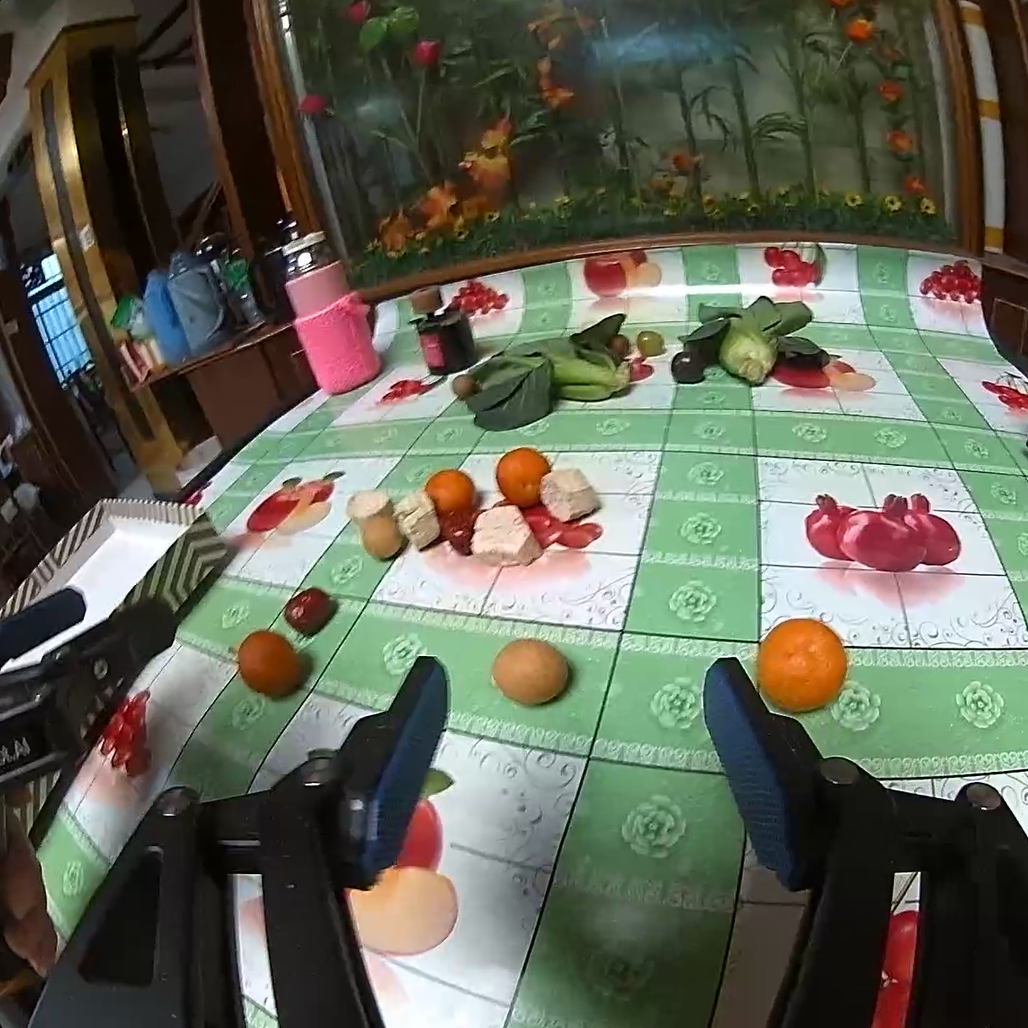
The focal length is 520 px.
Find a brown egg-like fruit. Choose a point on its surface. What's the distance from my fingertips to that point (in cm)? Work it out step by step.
Where the fingertips would meet: pixel (571, 680), depth ≈ 12.9 cm
Brown egg-like fruit: pixel (531, 674), depth ≈ 18.7 cm
Ahead = object depth - fingertip depth = 18.7 - 12.9 = 5.8 cm
Right of the fingertips ≈ -1.4 cm
Down from the fingertips ≈ 1.4 cm
Straight-line distance = √(ahead² + right² + down²) = √(5.8² + (-1.4)² + 1.4²) = 6.1 cm
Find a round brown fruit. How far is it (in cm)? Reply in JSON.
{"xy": [268, 662], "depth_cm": 20.6}
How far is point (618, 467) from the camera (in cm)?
31.6
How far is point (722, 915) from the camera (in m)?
0.121
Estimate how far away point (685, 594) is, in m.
0.229
